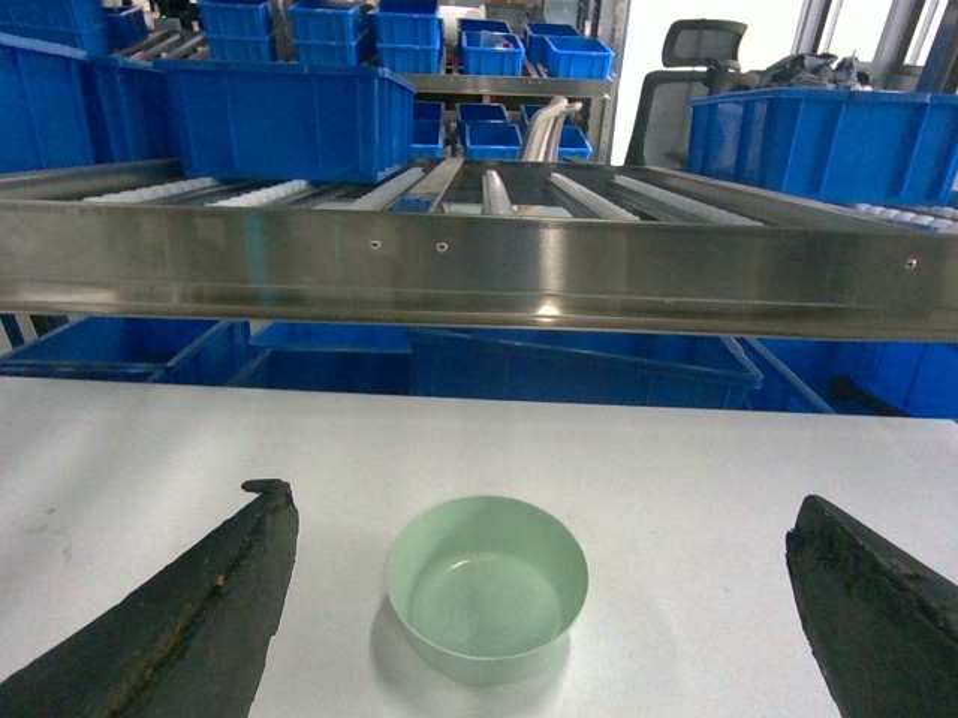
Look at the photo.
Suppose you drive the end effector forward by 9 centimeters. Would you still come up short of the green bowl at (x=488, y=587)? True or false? True.
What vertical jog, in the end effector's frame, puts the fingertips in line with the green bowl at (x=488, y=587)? 25.4 centimeters down.
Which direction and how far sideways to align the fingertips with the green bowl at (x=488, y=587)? 1.3 centimeters to the left.
